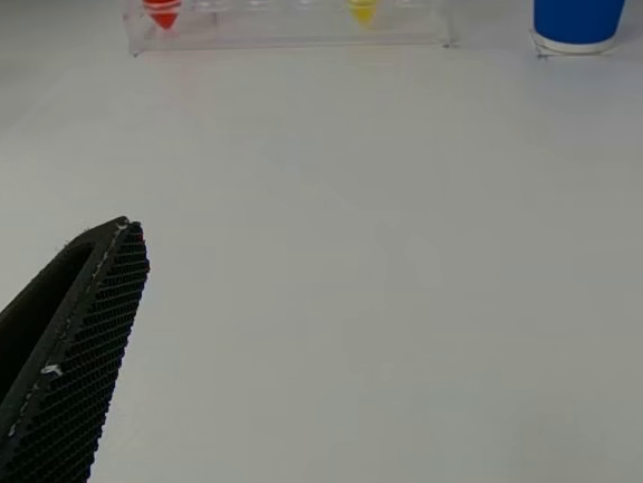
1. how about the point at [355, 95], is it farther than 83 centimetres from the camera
No.
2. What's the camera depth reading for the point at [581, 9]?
Roughly 48.7 centimetres.
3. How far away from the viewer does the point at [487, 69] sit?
Roughly 50.1 centimetres.
